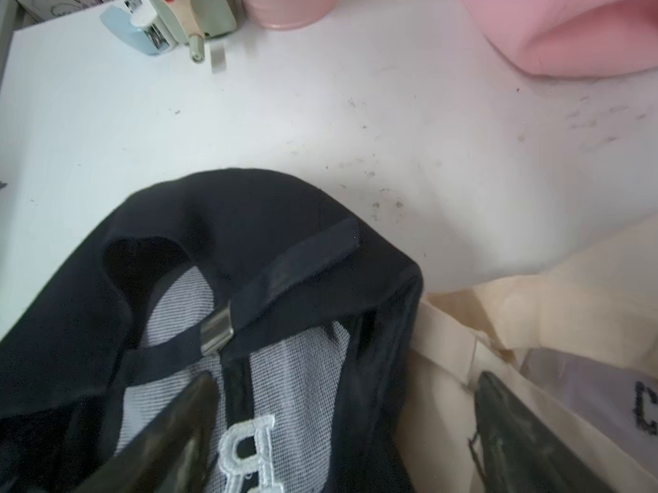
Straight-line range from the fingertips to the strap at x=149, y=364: 10.7 cm.
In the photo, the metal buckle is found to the left of the gripper.
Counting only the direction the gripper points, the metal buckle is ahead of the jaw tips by 3.5 cm.
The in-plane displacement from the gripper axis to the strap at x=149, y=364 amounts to 9.1 cm to the left and 4.1 cm down.
